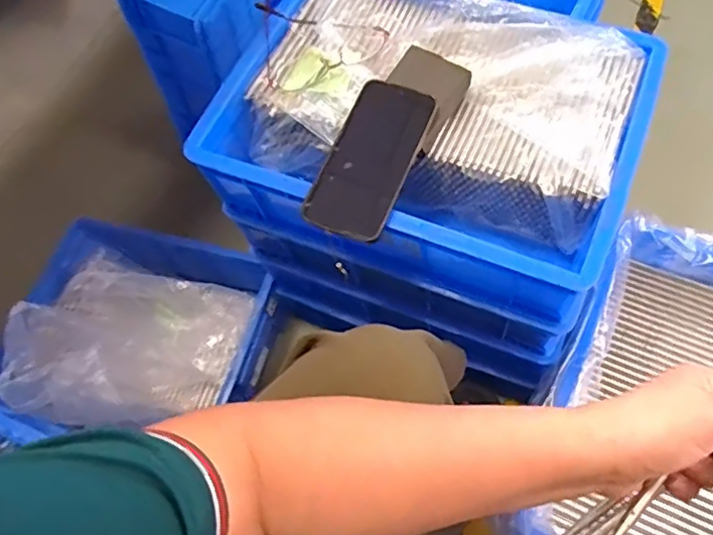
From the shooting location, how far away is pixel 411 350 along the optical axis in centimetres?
42.7

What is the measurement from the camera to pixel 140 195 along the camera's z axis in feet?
3.963

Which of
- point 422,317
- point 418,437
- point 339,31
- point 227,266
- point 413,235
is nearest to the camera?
point 418,437

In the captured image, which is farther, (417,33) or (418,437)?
(417,33)

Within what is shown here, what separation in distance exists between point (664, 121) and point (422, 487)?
38.22 inches

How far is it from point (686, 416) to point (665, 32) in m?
1.060

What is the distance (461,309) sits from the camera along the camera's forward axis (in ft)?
2.308

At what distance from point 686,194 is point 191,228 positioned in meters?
0.910

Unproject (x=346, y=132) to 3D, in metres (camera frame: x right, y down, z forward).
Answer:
(-0.008, -0.126, 0.551)

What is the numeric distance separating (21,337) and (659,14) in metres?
1.202

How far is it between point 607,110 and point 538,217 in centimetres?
12.4

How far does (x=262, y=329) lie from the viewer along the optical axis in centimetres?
82.7

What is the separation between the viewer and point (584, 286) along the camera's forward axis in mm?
474

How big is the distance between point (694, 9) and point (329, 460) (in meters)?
1.236

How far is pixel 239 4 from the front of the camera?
0.765 m

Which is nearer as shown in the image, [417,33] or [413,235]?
[413,235]

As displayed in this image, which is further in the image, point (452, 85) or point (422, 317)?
point (422, 317)

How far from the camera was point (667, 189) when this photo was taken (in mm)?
974

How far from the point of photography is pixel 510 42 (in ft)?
1.943

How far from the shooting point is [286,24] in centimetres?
64.8

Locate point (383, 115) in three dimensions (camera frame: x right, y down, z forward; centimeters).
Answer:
(2.6, -14.2, 54.7)

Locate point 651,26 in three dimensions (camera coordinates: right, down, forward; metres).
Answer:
(0.579, -0.473, 1.099)

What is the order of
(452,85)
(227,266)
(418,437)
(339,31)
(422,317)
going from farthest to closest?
(227,266), (422,317), (339,31), (452,85), (418,437)
